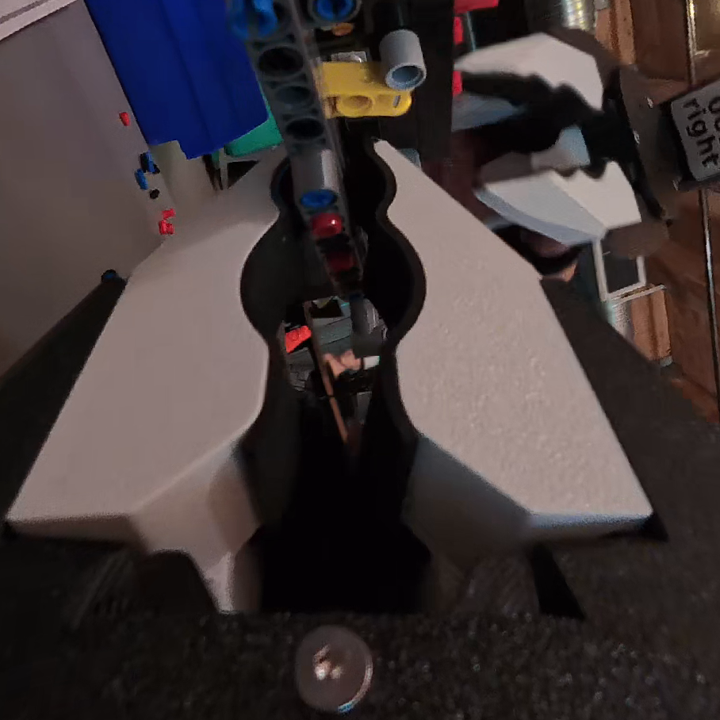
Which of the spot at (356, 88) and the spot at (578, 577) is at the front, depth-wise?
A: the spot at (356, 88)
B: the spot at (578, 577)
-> B
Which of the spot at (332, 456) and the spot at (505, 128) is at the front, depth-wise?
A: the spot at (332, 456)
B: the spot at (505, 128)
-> A
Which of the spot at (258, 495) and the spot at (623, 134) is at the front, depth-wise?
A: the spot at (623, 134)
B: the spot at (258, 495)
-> B
